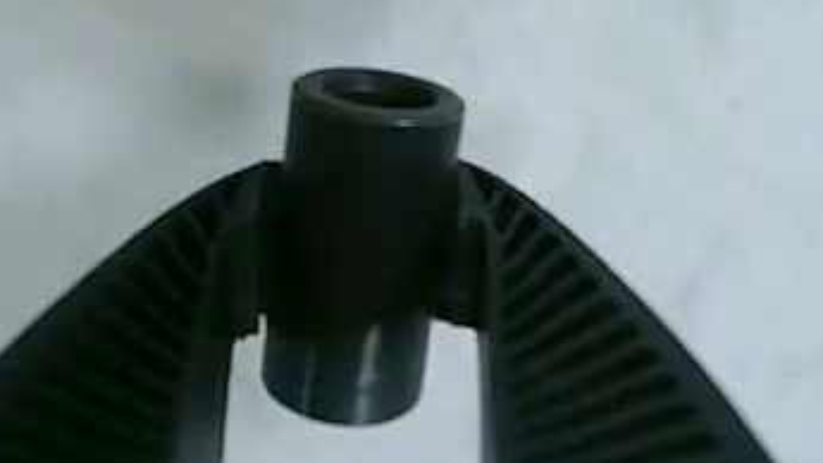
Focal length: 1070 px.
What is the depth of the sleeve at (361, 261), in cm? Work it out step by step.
Actual span ≈ 4.2 cm
Endpoints: (361, 70), (361, 426)
Span in the image = 426 − 70 = 356 px
Depth = focal length × actual span ÷ span in the image = 1070 × 4.2 ÷ 356 = 12.6 cm
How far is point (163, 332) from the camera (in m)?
0.101
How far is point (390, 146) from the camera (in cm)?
11.7
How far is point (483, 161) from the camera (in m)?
0.157
